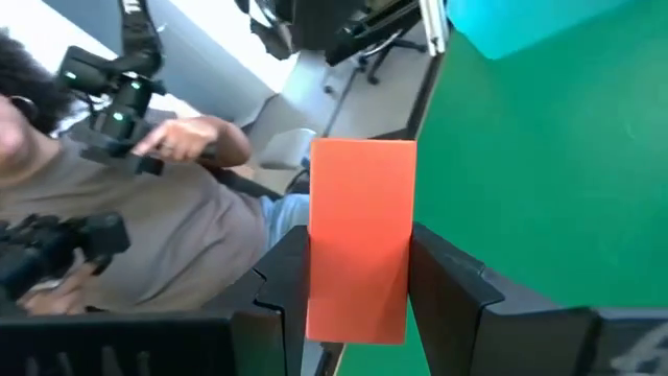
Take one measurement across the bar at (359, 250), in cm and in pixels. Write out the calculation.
True size ≈ 6.0 cm
Edge pixels: (357, 342), (363, 140)
Size in pixels = √((363 - 357)² + (342 - 140)²) = 202 px
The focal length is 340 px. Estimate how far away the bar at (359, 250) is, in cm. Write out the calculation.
Depth = focal length × true size / size in pixels = 340 × 6.0 / 202 = 10.1 cm
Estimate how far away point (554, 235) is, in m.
0.20
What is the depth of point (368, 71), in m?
2.37
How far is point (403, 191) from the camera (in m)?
0.10
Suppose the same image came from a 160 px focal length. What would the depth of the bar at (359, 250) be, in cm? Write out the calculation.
Depth = focal length × true size / size in pixels = 160 × 6.0 / 202 = 4.8 cm
